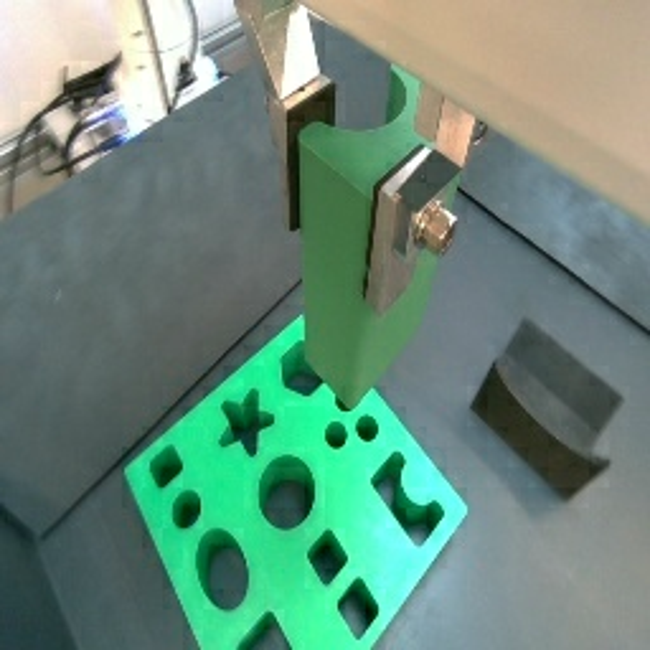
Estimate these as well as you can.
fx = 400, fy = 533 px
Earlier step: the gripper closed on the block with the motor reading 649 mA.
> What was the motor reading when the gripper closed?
649 mA
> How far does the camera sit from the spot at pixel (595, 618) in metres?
0.367 metres
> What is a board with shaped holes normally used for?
It is used for fitting matching shaped pieces into its holes.
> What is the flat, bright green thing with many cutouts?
A shape-sorting board
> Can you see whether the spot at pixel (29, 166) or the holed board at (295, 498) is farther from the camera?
the spot at pixel (29, 166)
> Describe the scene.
A metal gripper holds a tall green block with a curved notch above a bright green board with holes of various shapes. A dark block with a curved side lies on the grey surface to the right. Some cables are visible in the background at the upper left.
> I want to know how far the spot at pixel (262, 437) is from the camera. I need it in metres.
0.392 metres
